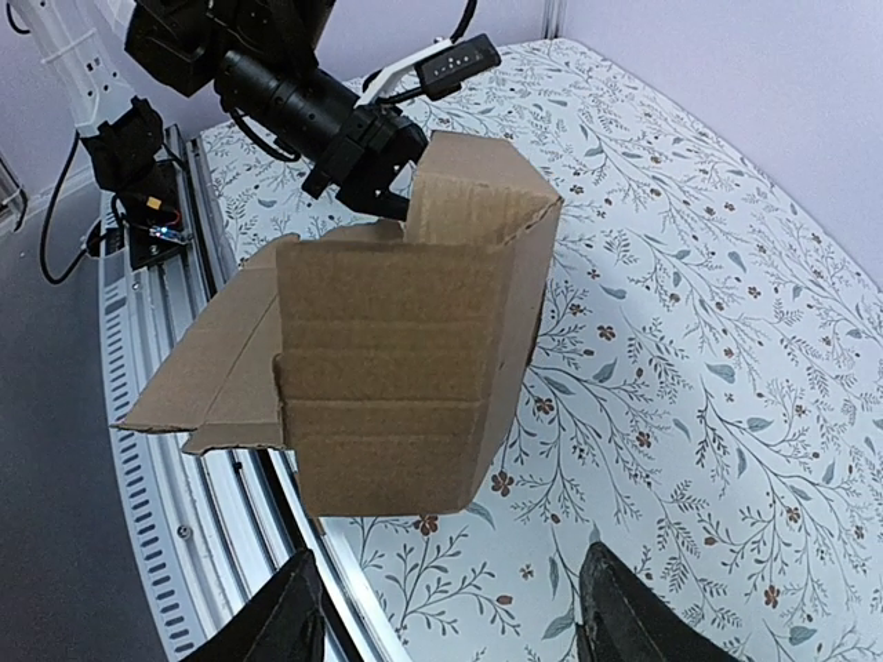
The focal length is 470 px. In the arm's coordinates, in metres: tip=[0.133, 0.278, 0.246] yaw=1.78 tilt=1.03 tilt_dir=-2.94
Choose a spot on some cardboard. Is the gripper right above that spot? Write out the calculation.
Cardboard: pixel (366, 350)
Spot straight below the gripper: (447, 597)
Offset right in the image: about -0.017 m
Offset up in the image: about 0.048 m
Image right, in the arm's axes = (cos(yaw), sin(yaw)) = (cos(1.78), sin(1.78)) = (-0.208, 0.978)
Image up, in the arm's axes = (-sin(yaw), cos(yaw)) = (-0.978, -0.208)
Move = offset right * image right + offset up * image up = -0.017 * (-0.208, 0.978) + 0.048 * (-0.978, -0.208) = (-0.043, -0.027) m
Target = tip + move = (0.133, 0.278) + (-0.043, -0.027) = (0.090, 0.251) m
Length of the move = sqrt((-0.043)^2 + (-0.027)^2) = 0.051 m
Lined up (within 0.02 m)? 0.051 >= 0.02, so no
